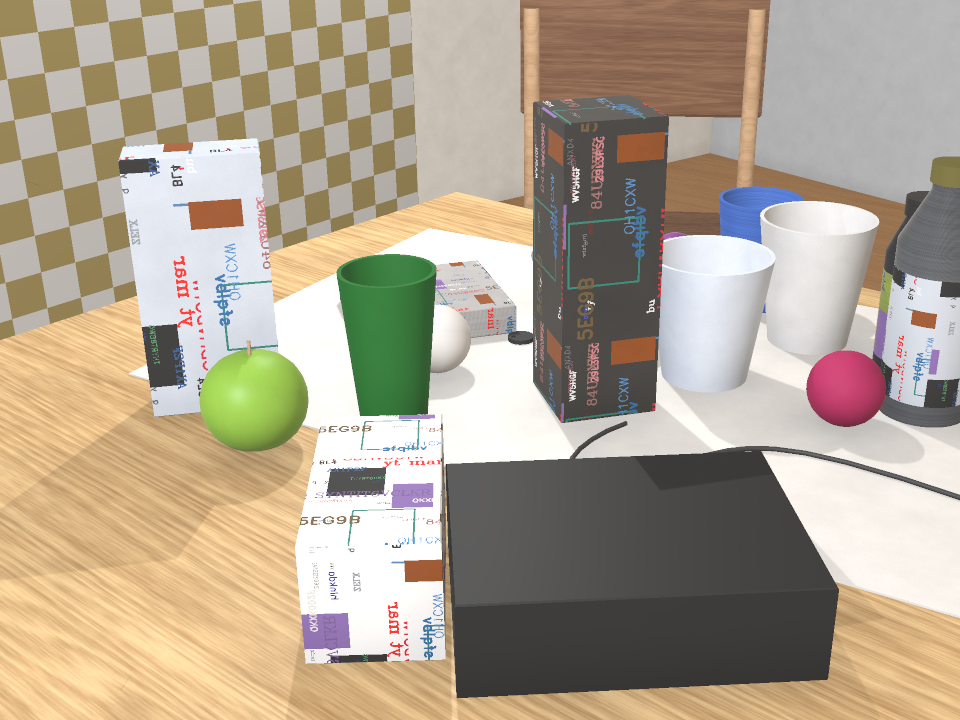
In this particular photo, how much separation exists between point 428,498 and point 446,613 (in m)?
0.07

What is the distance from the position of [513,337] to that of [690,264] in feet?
0.51

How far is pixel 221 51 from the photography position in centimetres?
117.9

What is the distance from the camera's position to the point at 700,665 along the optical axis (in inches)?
22.78

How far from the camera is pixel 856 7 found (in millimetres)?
3734

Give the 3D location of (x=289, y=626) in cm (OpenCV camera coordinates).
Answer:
(-10.0, 14.0, 63.6)

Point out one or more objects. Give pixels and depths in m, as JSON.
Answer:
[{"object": "cup", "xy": [815, 272], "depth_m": 0.905}, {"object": "box", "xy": [374, 541], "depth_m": 0.581}]

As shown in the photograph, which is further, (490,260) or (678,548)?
(490,260)

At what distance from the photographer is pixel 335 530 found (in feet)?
1.94

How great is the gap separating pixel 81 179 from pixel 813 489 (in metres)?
0.71

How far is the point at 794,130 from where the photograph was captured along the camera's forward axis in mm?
4051

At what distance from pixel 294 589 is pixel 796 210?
52.7cm

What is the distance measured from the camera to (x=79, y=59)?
106.9cm

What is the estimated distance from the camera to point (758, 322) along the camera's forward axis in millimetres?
874

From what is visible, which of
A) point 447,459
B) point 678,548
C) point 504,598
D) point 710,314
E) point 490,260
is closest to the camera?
point 504,598

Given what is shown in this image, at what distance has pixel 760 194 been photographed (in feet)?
3.40

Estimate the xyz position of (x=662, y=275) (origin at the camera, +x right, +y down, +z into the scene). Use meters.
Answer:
(0.129, -0.060, 0.857)

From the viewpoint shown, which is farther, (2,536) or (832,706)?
(2,536)
